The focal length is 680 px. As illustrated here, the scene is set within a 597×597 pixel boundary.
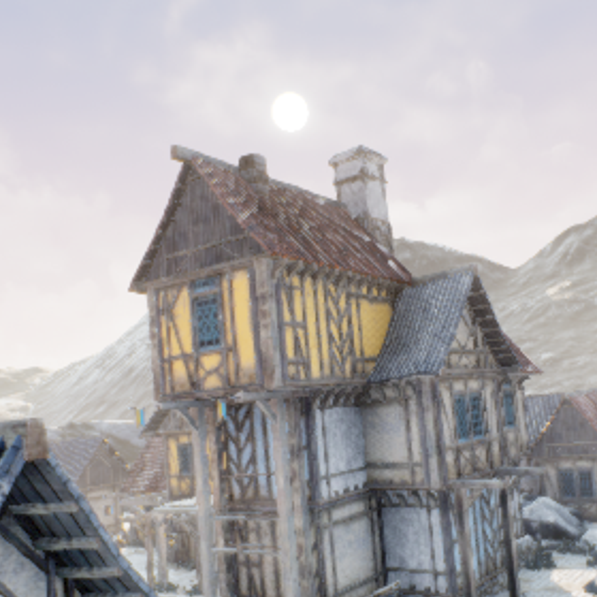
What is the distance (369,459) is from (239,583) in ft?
15.9

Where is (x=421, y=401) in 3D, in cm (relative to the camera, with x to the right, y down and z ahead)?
(333, 283, 1773)

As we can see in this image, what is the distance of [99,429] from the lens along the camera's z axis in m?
61.7

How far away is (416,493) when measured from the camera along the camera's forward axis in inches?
710

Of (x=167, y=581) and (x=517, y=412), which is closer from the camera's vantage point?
(x=517, y=412)

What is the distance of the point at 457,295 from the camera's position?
61.9ft

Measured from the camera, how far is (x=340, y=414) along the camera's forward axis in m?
18.3

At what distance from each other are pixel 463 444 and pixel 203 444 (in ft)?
23.4

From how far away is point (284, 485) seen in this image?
642 inches

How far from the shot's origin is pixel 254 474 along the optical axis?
17.8 meters

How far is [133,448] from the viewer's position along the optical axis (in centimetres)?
5936

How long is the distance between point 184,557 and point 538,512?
622 inches

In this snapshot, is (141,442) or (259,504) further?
(141,442)

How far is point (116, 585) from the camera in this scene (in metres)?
6.60

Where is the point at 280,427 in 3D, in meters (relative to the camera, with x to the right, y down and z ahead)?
(-0.37, 3.22, 16.55)

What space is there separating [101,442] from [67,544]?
37360mm

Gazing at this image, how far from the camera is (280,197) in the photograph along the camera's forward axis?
63.9 feet

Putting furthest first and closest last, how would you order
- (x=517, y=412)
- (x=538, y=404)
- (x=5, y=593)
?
(x=538, y=404) → (x=517, y=412) → (x=5, y=593)

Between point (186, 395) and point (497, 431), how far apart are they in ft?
31.1

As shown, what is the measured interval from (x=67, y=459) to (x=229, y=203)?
3038 centimetres

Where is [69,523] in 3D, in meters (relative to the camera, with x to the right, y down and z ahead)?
(-2.01, 2.04, 6.19)

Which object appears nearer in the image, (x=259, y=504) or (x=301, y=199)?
(x=259, y=504)

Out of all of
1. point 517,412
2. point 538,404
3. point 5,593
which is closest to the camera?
point 5,593
